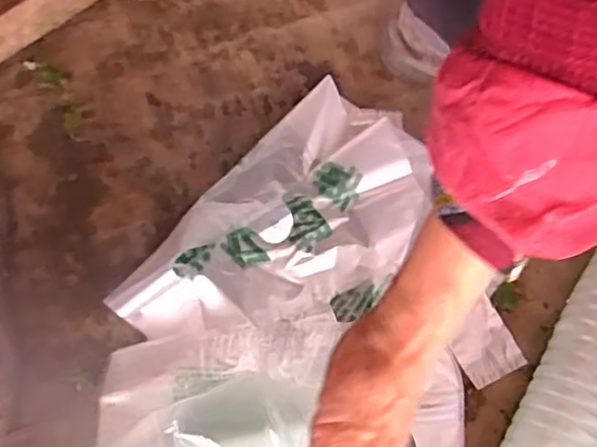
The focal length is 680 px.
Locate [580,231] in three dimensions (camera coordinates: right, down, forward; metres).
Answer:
(0.110, 0.003, 0.257)

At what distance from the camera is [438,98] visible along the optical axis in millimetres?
287

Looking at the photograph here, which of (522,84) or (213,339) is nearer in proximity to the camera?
(522,84)

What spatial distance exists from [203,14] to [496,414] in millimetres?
428

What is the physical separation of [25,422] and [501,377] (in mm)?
348

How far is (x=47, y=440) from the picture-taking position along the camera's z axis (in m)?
0.491

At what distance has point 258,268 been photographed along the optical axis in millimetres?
511

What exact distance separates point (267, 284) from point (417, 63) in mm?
229

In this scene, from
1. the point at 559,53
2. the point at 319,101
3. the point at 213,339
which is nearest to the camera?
the point at 559,53

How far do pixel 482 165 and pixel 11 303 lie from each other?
402 millimetres

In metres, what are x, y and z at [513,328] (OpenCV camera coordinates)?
(0.168, 0.082, 0.513)

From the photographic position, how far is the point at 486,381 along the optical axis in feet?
1.615

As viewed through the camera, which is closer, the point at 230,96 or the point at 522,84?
the point at 522,84

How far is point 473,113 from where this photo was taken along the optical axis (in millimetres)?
268

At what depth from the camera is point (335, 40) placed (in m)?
0.617

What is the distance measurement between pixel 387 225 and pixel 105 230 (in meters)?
0.226

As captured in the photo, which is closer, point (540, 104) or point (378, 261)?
point (540, 104)

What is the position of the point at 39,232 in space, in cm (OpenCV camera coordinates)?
(-20.6, 0.8, 56.3)

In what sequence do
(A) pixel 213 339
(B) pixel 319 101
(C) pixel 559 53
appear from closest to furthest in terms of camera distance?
(C) pixel 559 53, (A) pixel 213 339, (B) pixel 319 101

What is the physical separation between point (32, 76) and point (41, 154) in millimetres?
72

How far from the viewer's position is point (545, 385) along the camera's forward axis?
45.5 centimetres

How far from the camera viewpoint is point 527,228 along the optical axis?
26.0 centimetres

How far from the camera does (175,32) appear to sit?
0.629 meters
